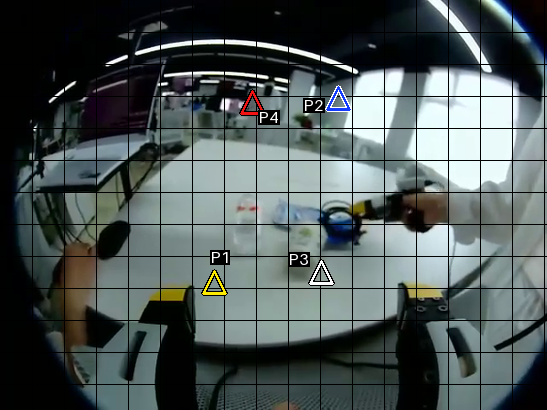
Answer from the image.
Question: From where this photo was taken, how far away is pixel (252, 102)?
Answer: 2.40 metres.

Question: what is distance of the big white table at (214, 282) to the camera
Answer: 0.25 metres.

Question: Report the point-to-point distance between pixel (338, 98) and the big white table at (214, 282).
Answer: 5.65 metres.

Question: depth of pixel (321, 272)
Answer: 0.32 metres.

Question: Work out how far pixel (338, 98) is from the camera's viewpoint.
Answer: 4.51 metres.

